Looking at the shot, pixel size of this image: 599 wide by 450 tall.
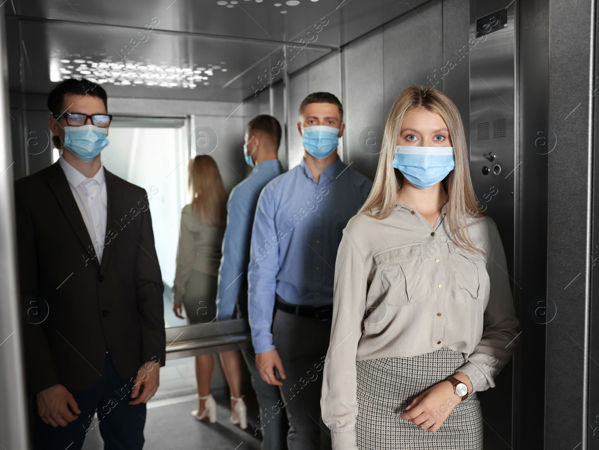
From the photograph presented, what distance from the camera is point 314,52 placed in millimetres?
2286

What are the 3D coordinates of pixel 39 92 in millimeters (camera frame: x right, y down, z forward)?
(-951, -485, 1753)

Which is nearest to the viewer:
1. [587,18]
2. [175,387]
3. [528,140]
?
[587,18]

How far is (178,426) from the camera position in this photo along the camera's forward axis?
205cm

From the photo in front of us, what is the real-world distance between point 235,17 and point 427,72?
2.76 feet

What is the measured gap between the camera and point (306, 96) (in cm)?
223

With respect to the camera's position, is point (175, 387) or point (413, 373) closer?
point (413, 373)

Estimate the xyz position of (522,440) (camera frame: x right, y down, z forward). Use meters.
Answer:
(0.84, 0.81, 1.84)

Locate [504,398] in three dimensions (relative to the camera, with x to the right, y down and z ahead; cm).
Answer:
(78, 66, 187)

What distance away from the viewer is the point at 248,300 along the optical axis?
209 cm

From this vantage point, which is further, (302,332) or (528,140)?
(302,332)

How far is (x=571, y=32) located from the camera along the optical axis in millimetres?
1318

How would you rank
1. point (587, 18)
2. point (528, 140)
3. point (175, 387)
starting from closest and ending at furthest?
point (587, 18) < point (528, 140) < point (175, 387)

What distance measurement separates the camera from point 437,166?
1454mm

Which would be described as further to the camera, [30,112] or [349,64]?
[349,64]

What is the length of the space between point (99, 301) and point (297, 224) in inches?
33.8

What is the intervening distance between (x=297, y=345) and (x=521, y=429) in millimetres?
927

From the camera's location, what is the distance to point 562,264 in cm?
136

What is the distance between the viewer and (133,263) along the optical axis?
1914mm

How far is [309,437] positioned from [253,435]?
0.87ft

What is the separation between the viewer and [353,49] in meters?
2.32

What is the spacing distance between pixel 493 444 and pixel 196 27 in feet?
6.74

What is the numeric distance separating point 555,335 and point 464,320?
9.7 inches
